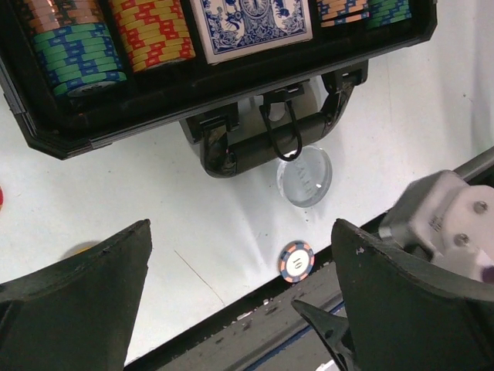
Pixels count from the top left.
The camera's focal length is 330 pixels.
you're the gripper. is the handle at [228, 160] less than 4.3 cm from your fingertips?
no
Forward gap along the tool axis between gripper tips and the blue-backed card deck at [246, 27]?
14.6 cm
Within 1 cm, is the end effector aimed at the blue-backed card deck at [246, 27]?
no
